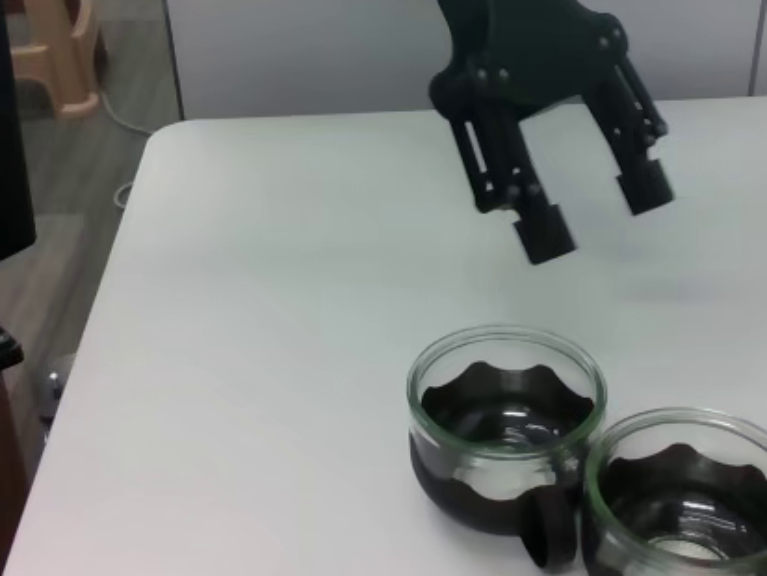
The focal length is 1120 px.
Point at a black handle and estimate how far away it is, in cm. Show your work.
Location: (545, 513)
Edge pixels: (548, 485), (548, 571)
Span in the image = 571 - 485 = 86 px
Actual span ≈ 3.0 cm
Distance = focal length × actual span / span in the image = 1120 × 3.0 / 86 = 39.1 cm
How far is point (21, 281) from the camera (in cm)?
183.3
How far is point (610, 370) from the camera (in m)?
0.495
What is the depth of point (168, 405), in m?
0.483
